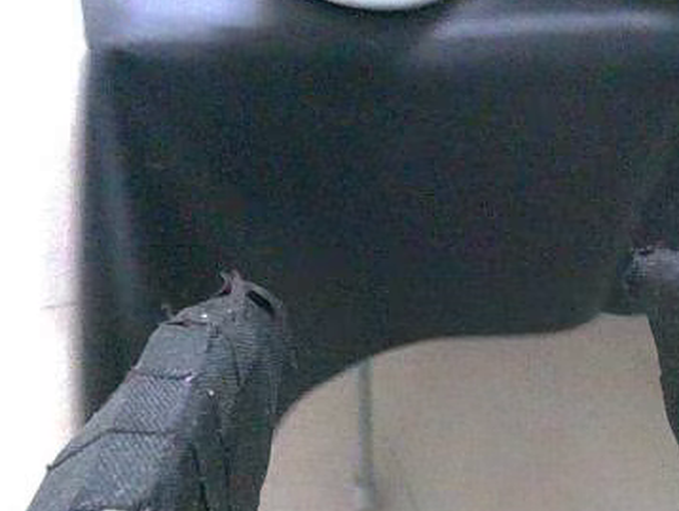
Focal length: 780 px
Q1. camera to the spot at (200, 500) distance pls
A: 10.7 cm B: 7.3 cm
A1. B

Q2. Depth check: which is nearer the camera, the spot at (395, 63) or the thin metal support at pixel (365, 439)?
A: the spot at (395, 63) B: the thin metal support at pixel (365, 439)
A2. A

Q3. Find the distance between the spot at (76, 447) and the camera.
A: 18.3 cm B: 7.1 cm C: 4.5 cm D: 11.4 cm
A3. B

Q4. Of the spot at (145, 168) and the spot at (190, 415), which has the smaller depth?
A: the spot at (190, 415) B: the spot at (145, 168)
A4. A

Q5. Range to the spot at (357, 38)?
A: 11.8 cm B: 21.9 cm
A5. B

Q6. What's the distance to the spot at (298, 21) from the camera position?
A: 97.6 cm B: 46.2 cm C: 21.9 cm D: 10.4 cm
A6. C

